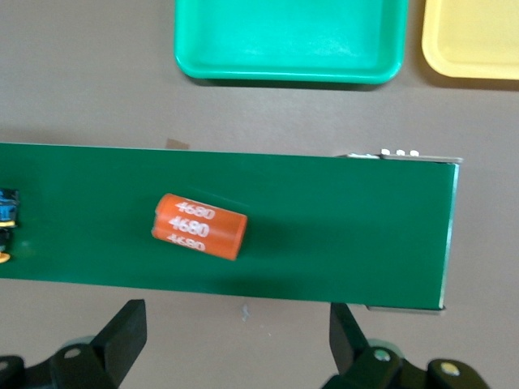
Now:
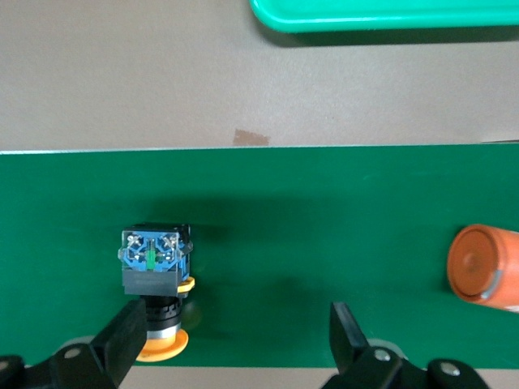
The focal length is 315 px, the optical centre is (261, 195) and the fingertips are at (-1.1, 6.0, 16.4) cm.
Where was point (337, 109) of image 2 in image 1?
[235, 128]
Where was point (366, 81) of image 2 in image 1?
[256, 111]
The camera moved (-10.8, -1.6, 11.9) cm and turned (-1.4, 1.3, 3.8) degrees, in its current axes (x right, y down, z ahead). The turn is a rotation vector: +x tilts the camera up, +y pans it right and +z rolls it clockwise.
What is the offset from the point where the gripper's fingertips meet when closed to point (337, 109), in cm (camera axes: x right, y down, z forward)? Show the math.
Same point in image 1: (235, 128)
Lens distortion: small
With the camera's turn undone = (235, 128) rotated by (1.4, -1.3, -3.8) degrees = (223, 122)
Parallax in x = 223 - 337 = -114 px
Pixels from centre = 223 - 261 = -38 px
Depth = (focal length · move right - pixels from centre · move ahead) / parallax = (315 · (-10.8) - (-38) · 11.9) / (-114) = (-3402 - (-452.2)) / (-114) = -2949.8 / (-114) = 25.9 cm
Right of the camera = (x - centre x) · depth / focal length = (337 - 261) · 25.9 / 315 = 6.2 cm
Down from the camera = (y - centre y) · depth / focal length = (109 - 195) · 25.9 / 315 = -7.1 cm
Offset = (right, down, depth) - fingertips = (6.2, -7.1, 25.9) - (-1.1, 6.0, 16.4) = (7.3, -13.1, 9.5) cm
Between the fingers? no
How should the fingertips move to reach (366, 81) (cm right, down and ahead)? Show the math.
Same point in image 1: (256, 111)
Lens distortion: small
With the camera's turn undone = (256, 111) rotated by (1.4, -1.3, -3.8) degrees = (243, 103)
Parallax in x = 243 - 366 = -123 px
Pixels from centre = 243 - 261 = -18 px
Depth = (focal length · move right - pixels from centre · move ahead) / parallax = (315 · (-10.8) - (-18) · 11.9) / (-123) = (-3402 - (-214.2)) / (-123) = -3187.8 / (-123) = 25.9 cm
Right of the camera = (x - centre x) · depth / focal length = (366 - 261) · 25.9 / 315 = 8.6 cm
Down from the camera = (y - centre y) · depth / focal length = (81 - 195) · 25.9 / 315 = -9.4 cm
Offset = (right, down, depth) - fingertips = (8.6, -9.4, 25.9) - (-1.1, 6.0, 16.4) = (9.7, -15.4, 9.5) cm
Between the fingers? no
